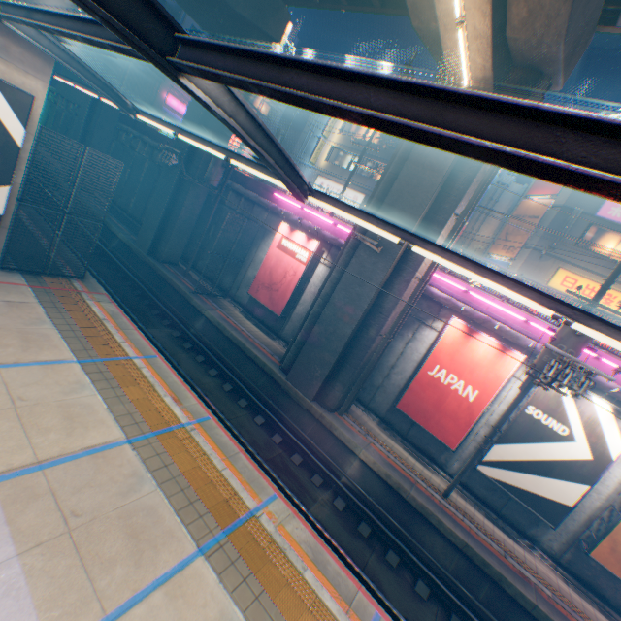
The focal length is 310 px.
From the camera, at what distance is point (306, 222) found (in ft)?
53.5

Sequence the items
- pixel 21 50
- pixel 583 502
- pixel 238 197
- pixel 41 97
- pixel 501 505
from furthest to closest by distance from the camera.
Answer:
1. pixel 238 197
2. pixel 501 505
3. pixel 583 502
4. pixel 41 97
5. pixel 21 50

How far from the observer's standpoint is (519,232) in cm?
2162

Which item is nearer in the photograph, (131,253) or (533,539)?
(533,539)

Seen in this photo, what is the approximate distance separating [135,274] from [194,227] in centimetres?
496

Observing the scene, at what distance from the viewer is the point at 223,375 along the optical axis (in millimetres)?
13352

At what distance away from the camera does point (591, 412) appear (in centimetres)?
985

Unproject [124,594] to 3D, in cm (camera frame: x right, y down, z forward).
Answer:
(-275, 420, 460)

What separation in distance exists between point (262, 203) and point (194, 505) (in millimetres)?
15387

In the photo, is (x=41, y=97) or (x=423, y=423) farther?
(x=423, y=423)

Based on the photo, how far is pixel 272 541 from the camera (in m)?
6.46

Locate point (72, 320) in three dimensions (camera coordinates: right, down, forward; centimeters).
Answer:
(-752, 32, 980)

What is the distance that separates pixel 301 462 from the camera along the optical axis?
1101 centimetres

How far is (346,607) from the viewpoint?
19.8 ft

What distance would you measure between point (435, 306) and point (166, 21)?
1222 cm

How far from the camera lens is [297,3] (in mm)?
15500

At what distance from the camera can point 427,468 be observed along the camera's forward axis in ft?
40.8

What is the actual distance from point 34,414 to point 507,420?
14.1 metres

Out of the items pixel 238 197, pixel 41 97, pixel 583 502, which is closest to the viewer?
pixel 41 97

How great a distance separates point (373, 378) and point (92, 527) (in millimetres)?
11141

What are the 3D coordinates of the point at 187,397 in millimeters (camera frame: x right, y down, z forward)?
(-3654, 2585, 9242)

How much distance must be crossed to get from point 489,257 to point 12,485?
87.4 feet
